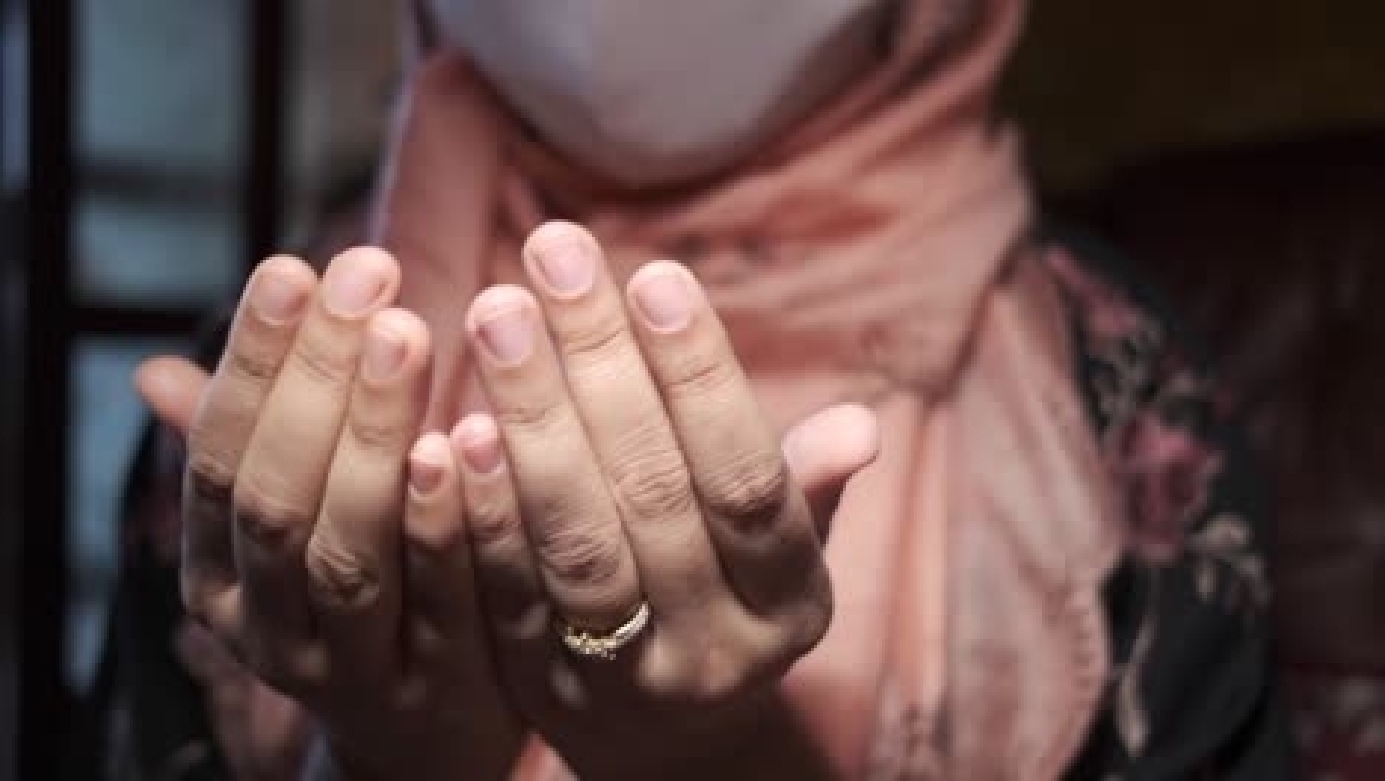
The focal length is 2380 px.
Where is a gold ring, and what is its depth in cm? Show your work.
Position in the image: (602, 640)
Edge pixels: (563, 643), (646, 625)
Size in pixels = √((646 - 563)² + (643 - 625)²) = 85 px
True size ≈ 1.9 cm
Distance from the camera = focal length · true size / size in pixels = 2380 · 1.9 / 85 = 53.2 cm
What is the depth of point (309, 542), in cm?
53.1
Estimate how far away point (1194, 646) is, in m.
0.723
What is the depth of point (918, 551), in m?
0.697
